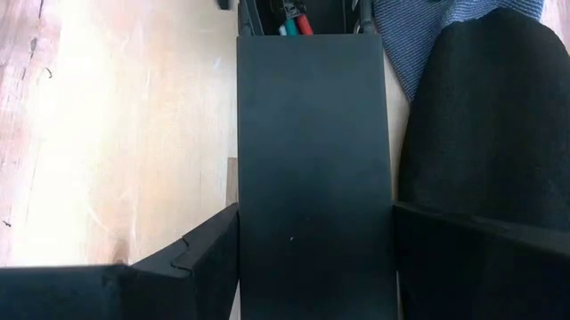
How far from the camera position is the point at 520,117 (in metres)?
0.127

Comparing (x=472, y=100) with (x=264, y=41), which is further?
(x=472, y=100)

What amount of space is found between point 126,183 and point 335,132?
4.23 inches

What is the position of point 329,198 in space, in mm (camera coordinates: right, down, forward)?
(14, 11, 92)

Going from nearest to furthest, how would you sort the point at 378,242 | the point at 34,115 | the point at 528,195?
1. the point at 378,242
2. the point at 528,195
3. the point at 34,115

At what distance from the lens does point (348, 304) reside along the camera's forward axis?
88 mm

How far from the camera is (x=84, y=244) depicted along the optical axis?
138mm

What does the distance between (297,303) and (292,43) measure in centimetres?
8.4

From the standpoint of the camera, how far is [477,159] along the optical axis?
0.131m

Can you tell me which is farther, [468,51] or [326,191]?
[468,51]

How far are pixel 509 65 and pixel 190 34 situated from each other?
0.154 metres

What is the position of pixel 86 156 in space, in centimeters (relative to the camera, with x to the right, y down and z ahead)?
(-9.9, -0.3, 14.3)

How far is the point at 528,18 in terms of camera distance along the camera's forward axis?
13.1 cm

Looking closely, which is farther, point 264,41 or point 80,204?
point 80,204

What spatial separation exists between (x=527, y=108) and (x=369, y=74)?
84mm

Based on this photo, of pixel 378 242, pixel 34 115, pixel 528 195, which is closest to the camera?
pixel 378 242

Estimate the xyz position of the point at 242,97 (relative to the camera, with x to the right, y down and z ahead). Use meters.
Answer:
(-0.014, -0.021, 0.096)

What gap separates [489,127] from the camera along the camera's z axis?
0.438ft

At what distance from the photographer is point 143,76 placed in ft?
0.481

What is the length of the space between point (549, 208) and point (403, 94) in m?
0.077

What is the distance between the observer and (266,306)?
0.089 meters

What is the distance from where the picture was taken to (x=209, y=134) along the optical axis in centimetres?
14.4

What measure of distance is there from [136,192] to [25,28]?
103mm
